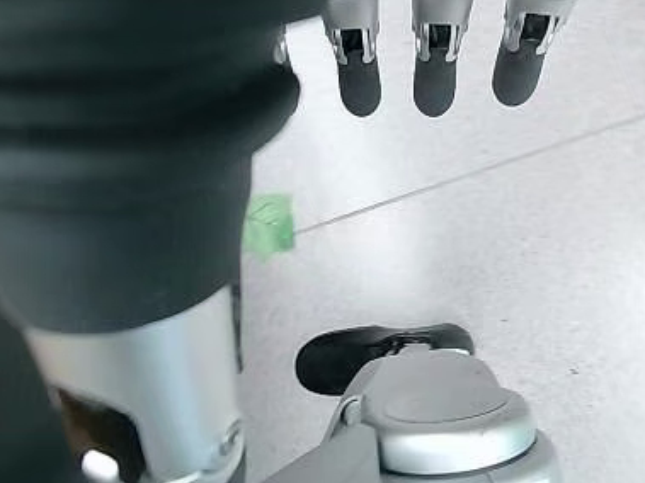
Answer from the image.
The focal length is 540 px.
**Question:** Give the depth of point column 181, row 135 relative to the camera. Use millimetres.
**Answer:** Its depth is about 54 millimetres.

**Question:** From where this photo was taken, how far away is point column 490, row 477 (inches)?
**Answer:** Approximately 8.6 inches.

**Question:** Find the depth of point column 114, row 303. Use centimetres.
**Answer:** Approximately 6.1 centimetres.

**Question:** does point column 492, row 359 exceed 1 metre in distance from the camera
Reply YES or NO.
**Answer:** NO.

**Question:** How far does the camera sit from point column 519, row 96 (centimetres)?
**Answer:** Estimated at 17.8 centimetres.

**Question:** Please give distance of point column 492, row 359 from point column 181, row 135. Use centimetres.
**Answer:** 53.0 centimetres or so.

